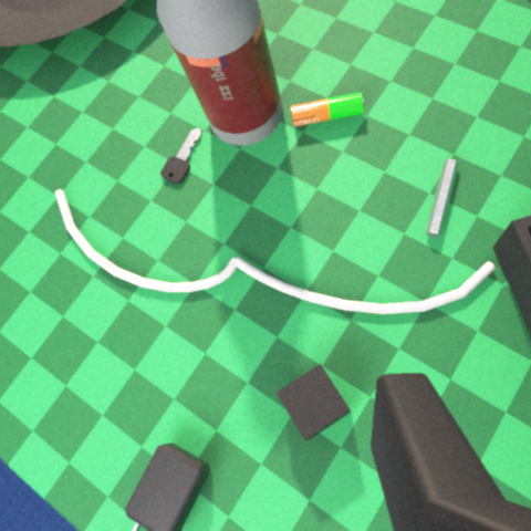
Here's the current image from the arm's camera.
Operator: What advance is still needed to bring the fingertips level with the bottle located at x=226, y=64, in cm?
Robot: 23.8 centimetres
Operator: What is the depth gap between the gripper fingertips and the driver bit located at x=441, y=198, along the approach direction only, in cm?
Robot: 23.3 centimetres
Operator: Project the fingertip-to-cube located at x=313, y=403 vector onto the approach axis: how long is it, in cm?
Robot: 14.5 centimetres
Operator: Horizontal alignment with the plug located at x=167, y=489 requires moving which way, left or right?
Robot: Left
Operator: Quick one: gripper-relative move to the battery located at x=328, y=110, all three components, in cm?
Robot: Right by 5.9 centimetres, then up by 2.2 centimetres, then forward by 28.9 centimetres
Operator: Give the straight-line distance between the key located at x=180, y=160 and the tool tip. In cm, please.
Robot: 29.8 centimetres
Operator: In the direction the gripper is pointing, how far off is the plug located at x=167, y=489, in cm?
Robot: 13.4 centimetres
